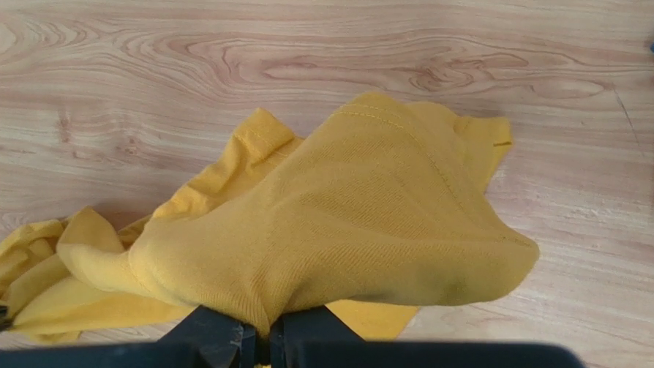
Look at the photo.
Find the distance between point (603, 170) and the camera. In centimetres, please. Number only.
35.3
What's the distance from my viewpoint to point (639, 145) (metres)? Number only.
0.347
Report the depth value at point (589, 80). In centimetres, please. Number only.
35.3
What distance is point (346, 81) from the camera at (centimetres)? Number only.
39.9
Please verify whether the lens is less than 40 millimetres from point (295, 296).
no
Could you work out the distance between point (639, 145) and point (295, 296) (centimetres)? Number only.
33.6
